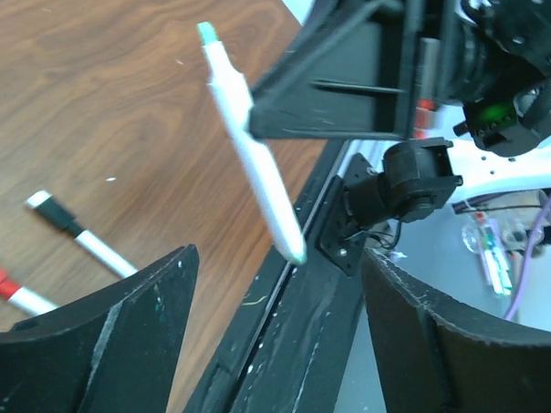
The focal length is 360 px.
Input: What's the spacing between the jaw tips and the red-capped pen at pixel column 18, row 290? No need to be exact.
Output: Close to 19 cm.
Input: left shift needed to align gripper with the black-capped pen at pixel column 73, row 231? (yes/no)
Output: Yes
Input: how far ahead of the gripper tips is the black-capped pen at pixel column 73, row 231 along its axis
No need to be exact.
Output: 7 cm more.
